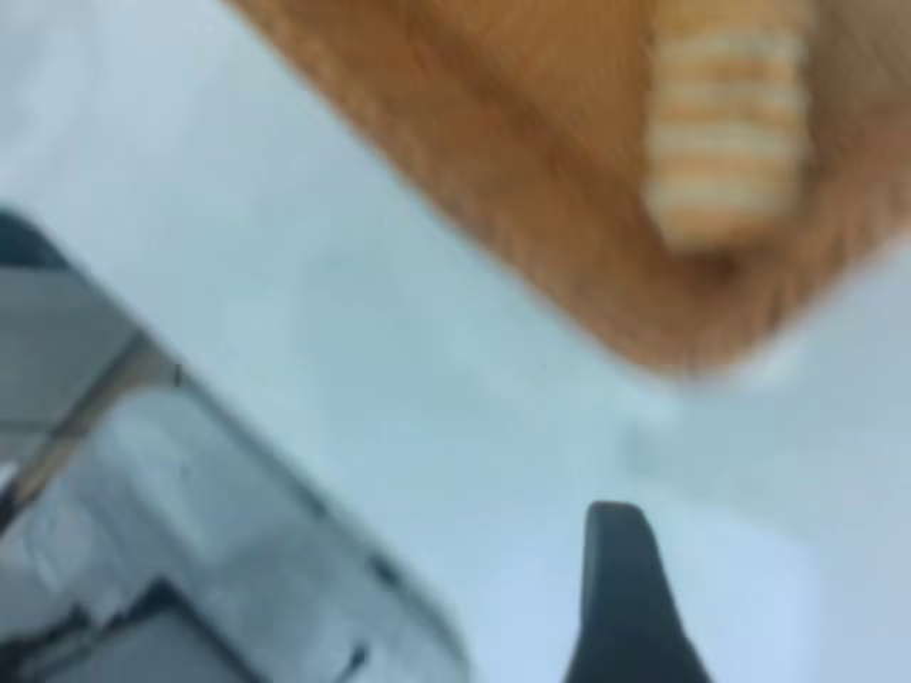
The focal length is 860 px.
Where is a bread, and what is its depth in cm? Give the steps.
Position in the image: (723, 130)
Opposite edges: (647, 121), (807, 128)
Size in the image = sqrt((807 - 647)^2 + (128 - 121)^2) = 160 px
Real size: about 5.7 cm
Distance = focal length * real size / size in the image = 860 * 5.7 / 160 = 30.6 cm
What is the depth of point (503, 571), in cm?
41.7
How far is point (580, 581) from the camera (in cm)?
40.7
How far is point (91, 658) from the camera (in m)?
0.673
